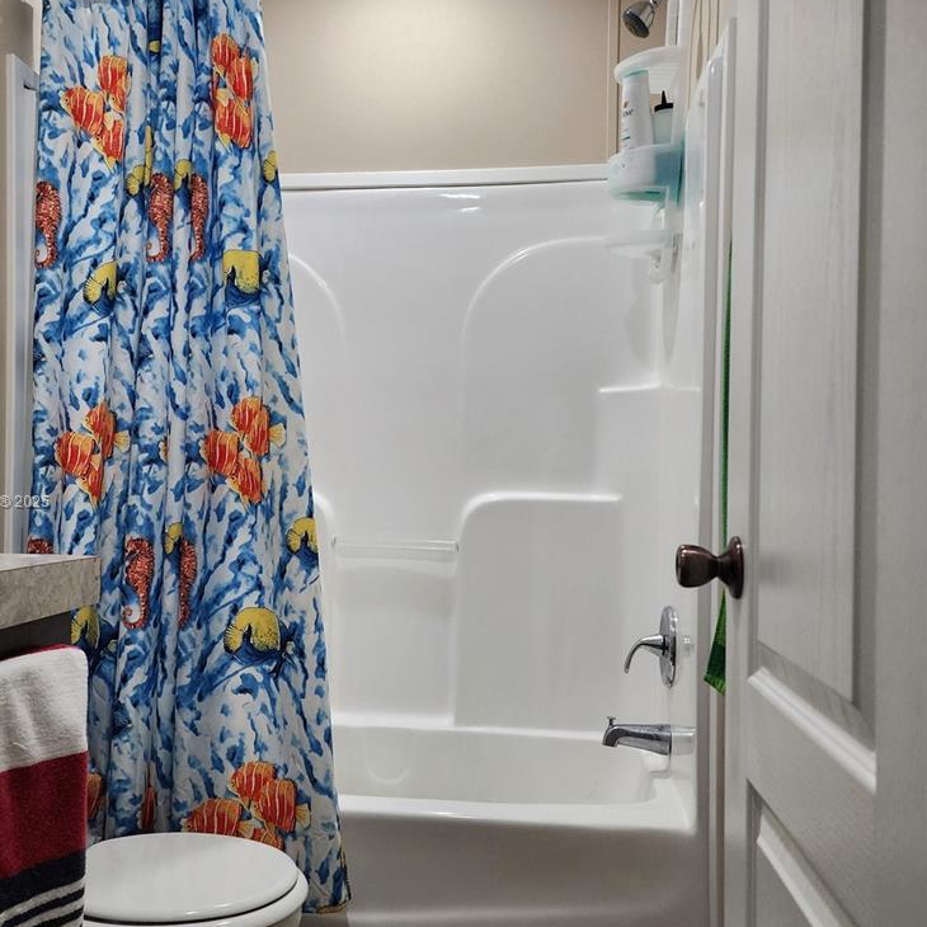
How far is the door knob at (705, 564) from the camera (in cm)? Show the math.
Edge pixels: (674, 567), (745, 567)
True span ~ 7.6 cm
Apparent span = 745 - 674 = 71 px
Focal length ~ 1010 px
Distance = focal length * true span / apparent span = 1010 * 7.6 / 71 = 108.1 cm
